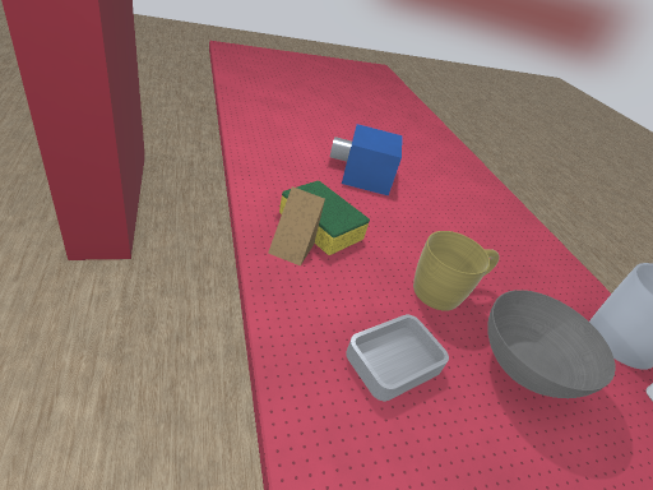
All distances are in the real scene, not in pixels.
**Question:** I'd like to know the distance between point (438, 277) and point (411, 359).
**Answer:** 9 cm.

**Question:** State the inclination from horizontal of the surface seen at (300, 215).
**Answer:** 56 degrees.

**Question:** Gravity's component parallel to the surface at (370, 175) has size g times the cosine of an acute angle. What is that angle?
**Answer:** 0 degrees.

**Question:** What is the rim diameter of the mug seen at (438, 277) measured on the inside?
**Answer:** 7 cm.

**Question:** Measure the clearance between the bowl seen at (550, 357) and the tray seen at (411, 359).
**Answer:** 4 cm.

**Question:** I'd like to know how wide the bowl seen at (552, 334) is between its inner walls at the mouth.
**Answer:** 12 cm.

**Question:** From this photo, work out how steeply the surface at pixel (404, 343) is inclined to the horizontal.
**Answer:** 0 degrees.

